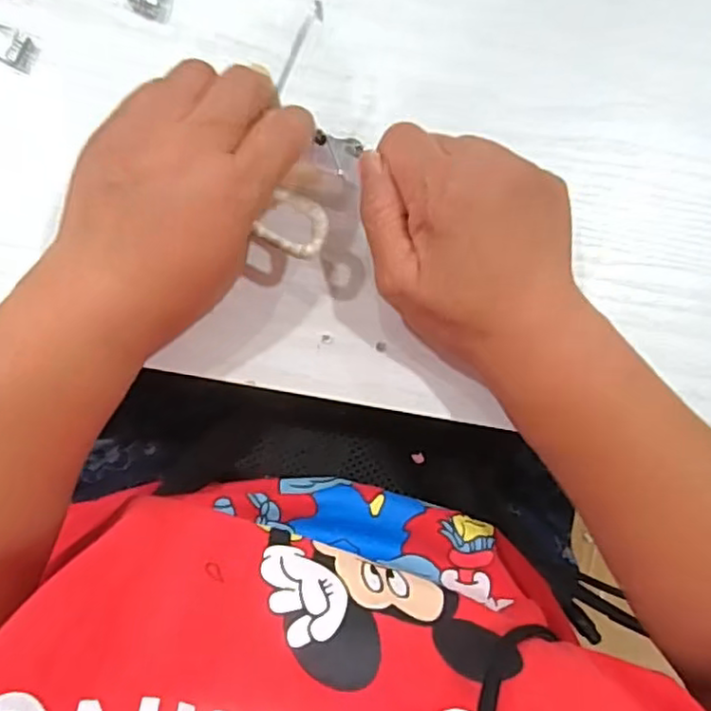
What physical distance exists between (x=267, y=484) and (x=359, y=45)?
22.4cm

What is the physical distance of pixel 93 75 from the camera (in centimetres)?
32.1

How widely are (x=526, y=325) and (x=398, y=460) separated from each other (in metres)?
0.136

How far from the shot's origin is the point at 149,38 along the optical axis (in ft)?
1.066

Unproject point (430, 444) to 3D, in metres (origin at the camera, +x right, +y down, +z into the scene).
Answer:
(0.044, 0.054, 0.389)

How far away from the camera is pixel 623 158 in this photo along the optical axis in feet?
1.119

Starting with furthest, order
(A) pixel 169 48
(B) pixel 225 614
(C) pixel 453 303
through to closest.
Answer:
(A) pixel 169 48, (C) pixel 453 303, (B) pixel 225 614

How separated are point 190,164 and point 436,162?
96 millimetres

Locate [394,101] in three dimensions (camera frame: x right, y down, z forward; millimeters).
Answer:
(19, -121, 334)

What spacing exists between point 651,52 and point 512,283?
15.7 cm

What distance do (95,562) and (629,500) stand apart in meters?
0.216

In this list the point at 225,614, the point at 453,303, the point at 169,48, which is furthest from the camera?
the point at 169,48

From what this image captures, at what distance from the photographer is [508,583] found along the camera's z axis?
13.68 inches

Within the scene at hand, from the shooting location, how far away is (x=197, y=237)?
0.267 m

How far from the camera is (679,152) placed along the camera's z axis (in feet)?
1.122

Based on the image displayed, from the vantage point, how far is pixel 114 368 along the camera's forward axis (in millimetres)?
276

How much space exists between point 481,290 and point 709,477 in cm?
12.1

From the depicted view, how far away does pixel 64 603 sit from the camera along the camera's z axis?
0.735ft

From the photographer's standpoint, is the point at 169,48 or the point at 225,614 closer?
the point at 225,614

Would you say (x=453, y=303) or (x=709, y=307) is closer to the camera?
(x=453, y=303)

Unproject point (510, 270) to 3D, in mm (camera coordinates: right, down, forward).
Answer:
(63, -33, 277)

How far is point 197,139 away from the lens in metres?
0.259
